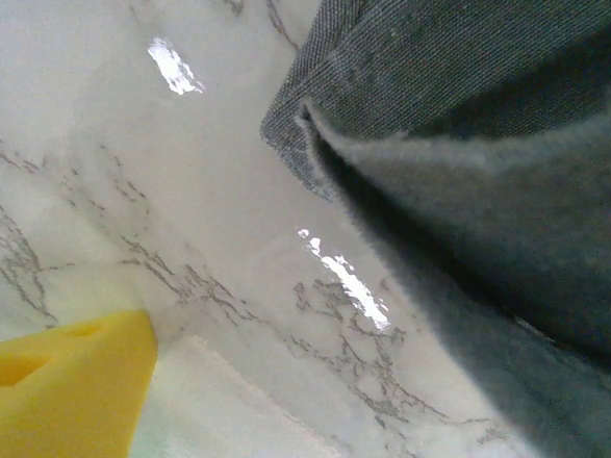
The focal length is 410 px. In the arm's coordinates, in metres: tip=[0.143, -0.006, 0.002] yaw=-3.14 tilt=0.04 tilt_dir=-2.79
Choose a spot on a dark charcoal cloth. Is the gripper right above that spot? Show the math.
Dark charcoal cloth: at (477, 101)
Going straight down, the gripper lands at: (335, 333)
Gap right in the image: about 0.021 m
Gap up in the image: about 0.056 m
Image right, in the arm's axes = (cos(yaw), sin(yaw)) = (cos(-3.14), sin(-3.14)) = (-1.000, -0.002)
Image up, in the arm's axes = (-sin(yaw), cos(yaw)) = (0.002, -1.000)
Move = gap right * image right + gap up * image up = 0.021 * (-1.000, -0.002) + 0.056 * (0.002, -1.000) = (-0.021, -0.056) m
Target = tip + move = (0.143, -0.006) + (-0.021, -0.056) = (0.122, -0.062) m
Length of the move = sqrt((-0.021)^2 + (-0.056)^2) = 0.060 m
Lined up (within 0.02 m)? 0.060 >= 0.02, so no
